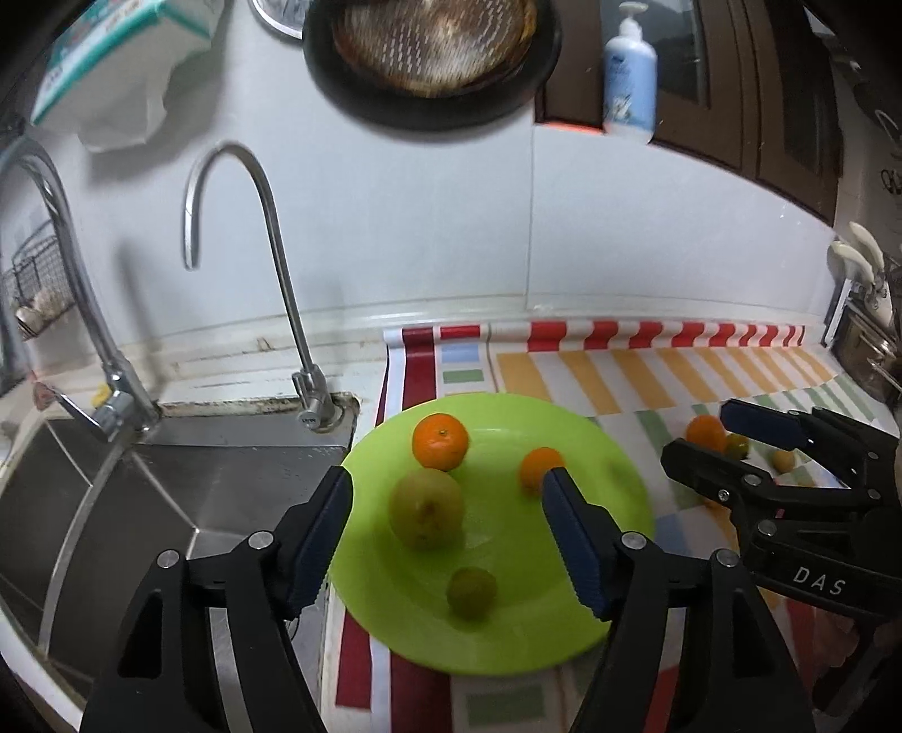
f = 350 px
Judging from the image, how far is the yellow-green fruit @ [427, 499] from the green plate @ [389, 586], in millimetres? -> Somewhere around 59 millimetres.
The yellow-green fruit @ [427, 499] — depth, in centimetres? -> 18.4 centimetres from the camera.
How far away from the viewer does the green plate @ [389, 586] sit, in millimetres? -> I'd say 176 millimetres.
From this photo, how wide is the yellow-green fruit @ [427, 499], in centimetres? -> Looks like 4.4 centimetres.
